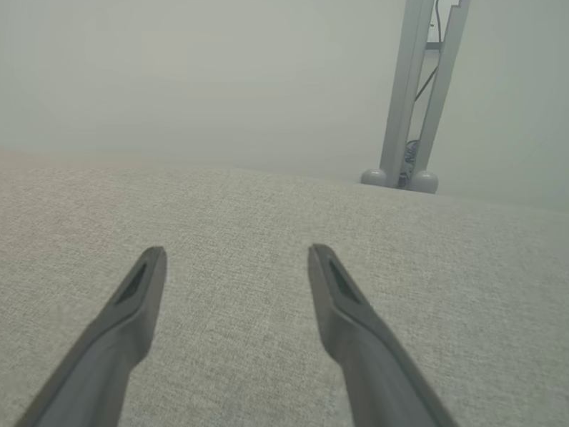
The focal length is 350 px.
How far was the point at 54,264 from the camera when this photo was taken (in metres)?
0.21

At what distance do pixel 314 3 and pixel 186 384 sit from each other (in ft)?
1.68

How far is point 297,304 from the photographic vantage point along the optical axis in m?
0.19

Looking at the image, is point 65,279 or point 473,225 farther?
point 473,225

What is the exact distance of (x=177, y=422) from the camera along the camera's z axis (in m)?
0.13

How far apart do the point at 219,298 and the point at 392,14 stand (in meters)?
0.46

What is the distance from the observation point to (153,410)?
0.447 ft

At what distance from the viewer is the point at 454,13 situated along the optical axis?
47.9 centimetres

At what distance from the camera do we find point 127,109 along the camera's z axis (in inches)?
25.96

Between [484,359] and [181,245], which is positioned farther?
[181,245]

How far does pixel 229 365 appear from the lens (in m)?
0.15

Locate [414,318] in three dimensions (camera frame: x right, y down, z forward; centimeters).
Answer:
(6.4, 5.2, 18.3)

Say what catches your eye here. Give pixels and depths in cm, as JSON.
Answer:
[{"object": "grey metal post", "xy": [412, 83], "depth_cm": 53.5}]

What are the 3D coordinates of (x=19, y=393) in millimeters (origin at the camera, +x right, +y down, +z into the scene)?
(-118, 81, 138)

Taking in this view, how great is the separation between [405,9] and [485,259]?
389mm

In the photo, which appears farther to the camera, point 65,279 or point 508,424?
point 65,279

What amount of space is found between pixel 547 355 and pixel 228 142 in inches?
22.11

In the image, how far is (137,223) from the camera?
0.821 feet
